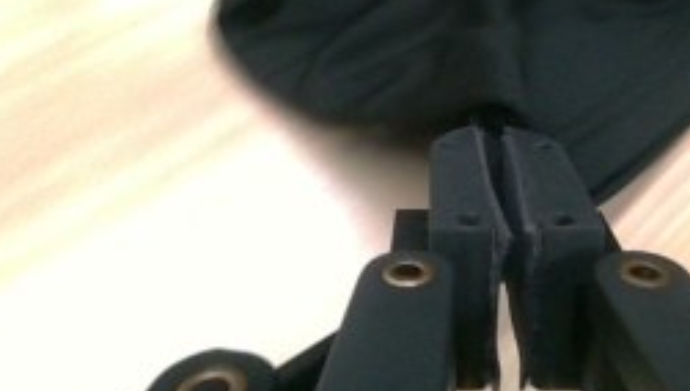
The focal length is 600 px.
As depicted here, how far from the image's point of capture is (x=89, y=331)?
0.15 metres

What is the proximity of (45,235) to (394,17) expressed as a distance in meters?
0.11

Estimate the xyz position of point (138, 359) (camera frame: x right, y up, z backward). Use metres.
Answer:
(-0.047, -0.037, -0.150)

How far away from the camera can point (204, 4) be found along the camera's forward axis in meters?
0.19

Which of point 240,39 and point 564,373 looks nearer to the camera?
point 564,373

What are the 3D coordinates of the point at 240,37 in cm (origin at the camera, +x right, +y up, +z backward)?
(-3.1, 4.8, -18.3)

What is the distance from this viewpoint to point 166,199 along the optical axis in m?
0.16

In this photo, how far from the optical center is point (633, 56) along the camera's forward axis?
0.18 m

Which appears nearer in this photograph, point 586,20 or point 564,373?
point 564,373

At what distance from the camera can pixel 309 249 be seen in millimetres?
159

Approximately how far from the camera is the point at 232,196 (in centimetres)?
16.4

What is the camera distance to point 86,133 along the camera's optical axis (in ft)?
0.56

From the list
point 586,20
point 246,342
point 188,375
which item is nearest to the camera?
point 188,375

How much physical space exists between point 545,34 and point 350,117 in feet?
0.24

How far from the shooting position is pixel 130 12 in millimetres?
186

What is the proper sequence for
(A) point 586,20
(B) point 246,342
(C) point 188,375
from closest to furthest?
(C) point 188,375 < (B) point 246,342 < (A) point 586,20

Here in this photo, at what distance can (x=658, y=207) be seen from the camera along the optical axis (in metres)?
0.16

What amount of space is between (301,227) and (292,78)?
0.152ft

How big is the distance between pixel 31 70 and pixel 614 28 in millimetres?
179

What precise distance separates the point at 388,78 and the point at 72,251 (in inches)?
3.70

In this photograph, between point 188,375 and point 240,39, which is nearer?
point 188,375

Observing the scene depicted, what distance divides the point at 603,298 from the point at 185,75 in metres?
0.14

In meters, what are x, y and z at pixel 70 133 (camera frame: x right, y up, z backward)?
(-0.073, 0.017, -0.171)
